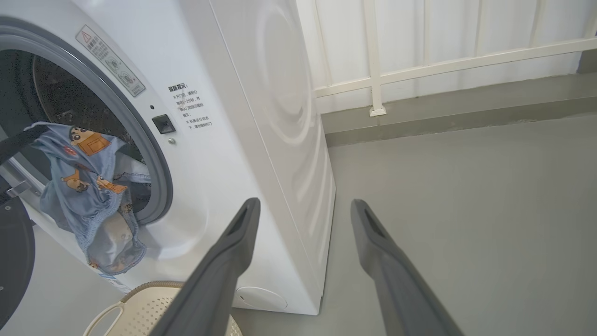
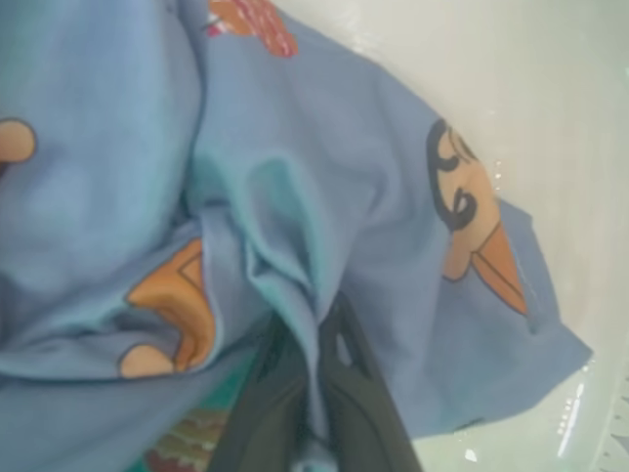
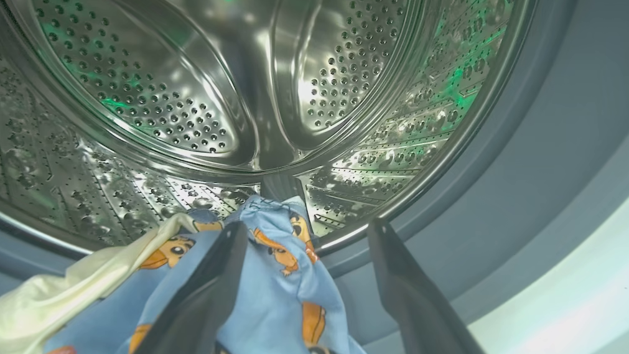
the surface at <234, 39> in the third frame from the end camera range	21.0 cm
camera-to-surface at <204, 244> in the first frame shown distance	32.1 cm
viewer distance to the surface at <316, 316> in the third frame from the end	41.6 cm
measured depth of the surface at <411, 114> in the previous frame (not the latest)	14.2 cm
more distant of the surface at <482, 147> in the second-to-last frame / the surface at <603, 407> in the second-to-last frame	the surface at <603, 407> in the second-to-last frame
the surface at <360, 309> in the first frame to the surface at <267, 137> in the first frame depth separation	14.0 cm
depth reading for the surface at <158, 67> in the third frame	36.2 cm
